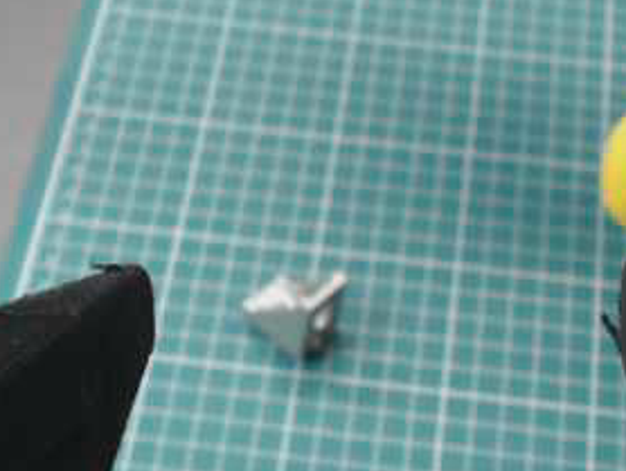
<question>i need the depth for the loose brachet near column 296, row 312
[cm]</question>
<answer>45.7</answer>
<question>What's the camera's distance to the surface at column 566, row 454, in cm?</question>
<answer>46.1</answer>
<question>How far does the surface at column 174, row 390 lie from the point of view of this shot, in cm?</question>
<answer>46.8</answer>
